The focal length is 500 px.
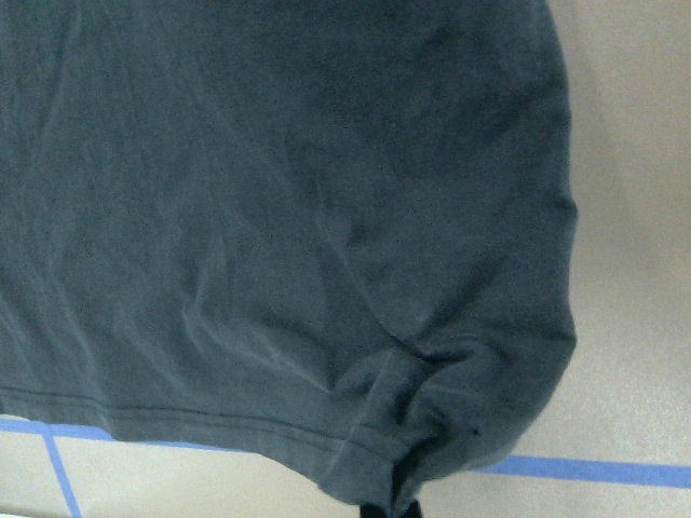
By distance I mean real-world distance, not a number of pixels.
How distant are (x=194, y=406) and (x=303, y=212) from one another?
0.130 metres

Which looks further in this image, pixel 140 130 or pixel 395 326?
pixel 140 130

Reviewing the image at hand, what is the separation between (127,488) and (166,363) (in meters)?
0.112

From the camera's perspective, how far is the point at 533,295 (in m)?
0.184

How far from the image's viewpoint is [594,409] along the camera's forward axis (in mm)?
199

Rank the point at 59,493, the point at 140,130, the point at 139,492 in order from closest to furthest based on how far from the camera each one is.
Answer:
the point at 140,130 → the point at 139,492 → the point at 59,493

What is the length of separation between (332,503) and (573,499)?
0.118 m

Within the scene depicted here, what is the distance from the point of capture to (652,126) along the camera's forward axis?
167mm

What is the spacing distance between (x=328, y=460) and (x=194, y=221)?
13.3 cm

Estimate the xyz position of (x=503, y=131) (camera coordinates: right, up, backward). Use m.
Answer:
(0.057, 0.046, -0.181)

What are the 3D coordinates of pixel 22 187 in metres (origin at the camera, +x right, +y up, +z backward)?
(-0.177, 0.038, -0.271)

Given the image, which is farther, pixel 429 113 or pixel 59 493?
pixel 59 493

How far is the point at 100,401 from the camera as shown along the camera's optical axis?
29.1 centimetres

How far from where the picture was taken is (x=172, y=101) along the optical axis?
226 millimetres

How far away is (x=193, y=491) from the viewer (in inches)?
11.62

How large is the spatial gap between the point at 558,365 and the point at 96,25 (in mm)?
246

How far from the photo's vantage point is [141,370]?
0.900 feet

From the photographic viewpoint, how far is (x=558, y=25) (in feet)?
0.553

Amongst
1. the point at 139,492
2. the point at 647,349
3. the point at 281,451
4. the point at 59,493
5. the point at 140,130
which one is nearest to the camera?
the point at 647,349

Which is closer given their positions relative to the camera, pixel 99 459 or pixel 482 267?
pixel 482 267

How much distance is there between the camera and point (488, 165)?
185mm

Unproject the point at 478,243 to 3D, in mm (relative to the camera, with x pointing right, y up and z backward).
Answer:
(50, 5, -191)

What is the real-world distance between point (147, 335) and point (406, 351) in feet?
0.467
